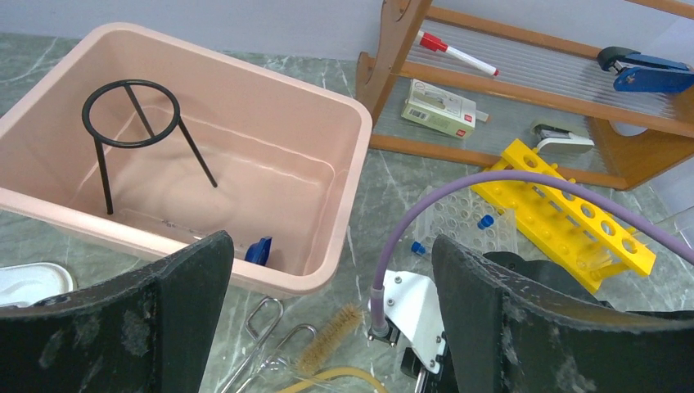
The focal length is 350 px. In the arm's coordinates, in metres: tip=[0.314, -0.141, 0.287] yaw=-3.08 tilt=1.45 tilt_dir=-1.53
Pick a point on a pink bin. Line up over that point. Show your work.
Pink bin: pixel (281, 133)
Going straight down, the gripper lands at: (278, 347)
Error right in the image: about -0.030 m
Error up in the image: about 0.231 m
Image right, in the arm's axes = (cos(yaw), sin(yaw)) = (cos(-3.08), sin(-3.08)) = (-0.998, -0.062)
Image up, in the arm's axes = (-sin(yaw), cos(yaw)) = (0.062, -0.998)
Move = error right * image right + error up * image up = -0.030 * (-0.998, -0.062) + 0.231 * (0.062, -0.998) = (0.044, -0.229) m
Target = tip + move = (0.314, -0.141) + (0.044, -0.229) = (0.358, -0.370) m
Distance to move = sqrt(0.044^2 + (-0.229)^2) = 0.233 m
Lined up to begin with (within 0.02 m)? 0.233 >= 0.02, so no
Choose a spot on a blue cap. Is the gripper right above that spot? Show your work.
Blue cap: pixel (417, 249)
Going straight down, the gripper lands at: (278, 347)
Error right in the image: about 0.166 m
Error up in the image: about 0.129 m
Image right, in the arm's axes = (cos(yaw), sin(yaw)) = (cos(-3.08), sin(-3.08)) = (-0.998, -0.062)
Image up, in the arm's axes = (-sin(yaw), cos(yaw)) = (0.062, -0.998)
Move = error right * image right + error up * image up = 0.166 * (-0.998, -0.062) + 0.129 * (0.062, -0.998) = (-0.158, -0.139) m
Target = tip + move = (0.314, -0.141) + (-0.158, -0.139) = (0.156, -0.280) m
Distance to move = sqrt((-0.158)^2 + (-0.139)^2) = 0.210 m
Lined up (within 0.02 m)? 0.210 >= 0.02, so no
